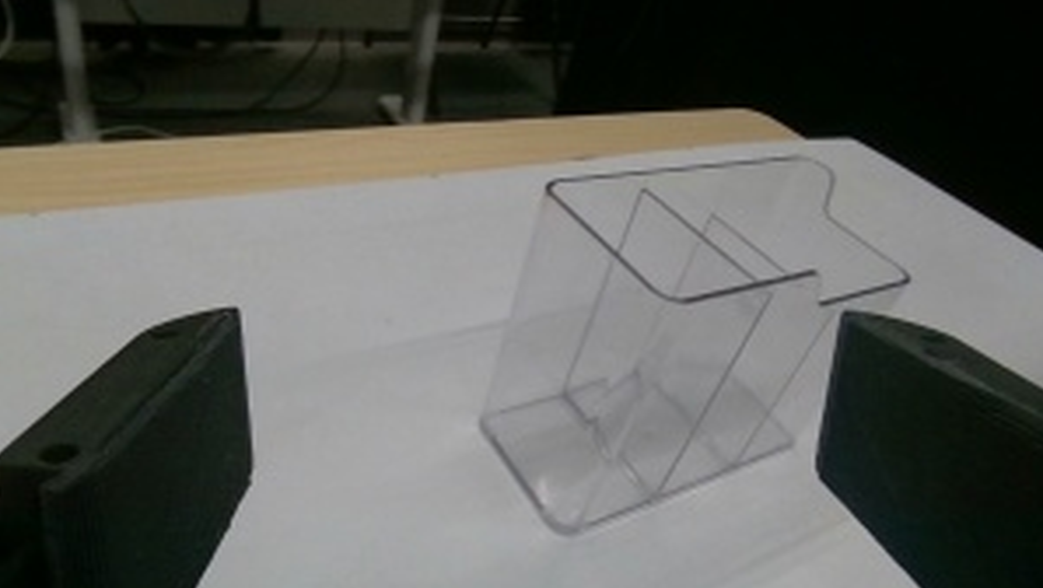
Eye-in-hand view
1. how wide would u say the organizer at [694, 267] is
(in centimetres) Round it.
14 centimetres
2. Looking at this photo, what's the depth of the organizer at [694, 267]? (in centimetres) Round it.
24 centimetres
